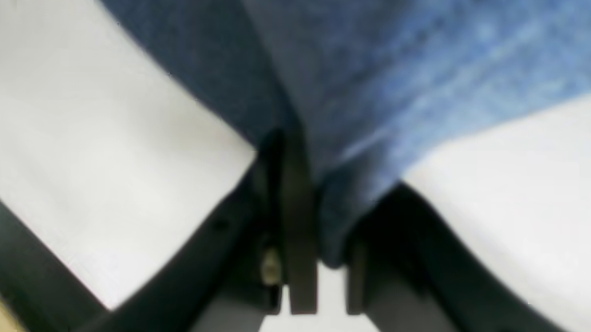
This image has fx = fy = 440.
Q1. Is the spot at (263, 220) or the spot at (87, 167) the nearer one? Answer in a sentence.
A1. The spot at (263, 220) is nearer.

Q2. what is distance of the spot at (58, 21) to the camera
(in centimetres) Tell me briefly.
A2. Roughly 19.2cm from the viewpoint.

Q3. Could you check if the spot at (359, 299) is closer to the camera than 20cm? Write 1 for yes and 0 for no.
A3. 1

